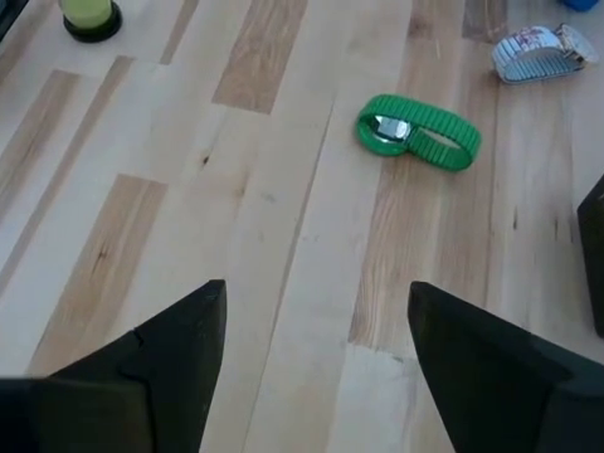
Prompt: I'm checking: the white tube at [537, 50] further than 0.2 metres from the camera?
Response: Yes.

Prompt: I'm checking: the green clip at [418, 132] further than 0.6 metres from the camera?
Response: No.

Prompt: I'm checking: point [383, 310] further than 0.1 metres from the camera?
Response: Yes.

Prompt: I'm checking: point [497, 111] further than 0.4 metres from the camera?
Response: No.

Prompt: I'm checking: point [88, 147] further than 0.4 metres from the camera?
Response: No.

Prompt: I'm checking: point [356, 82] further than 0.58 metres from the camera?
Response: No.

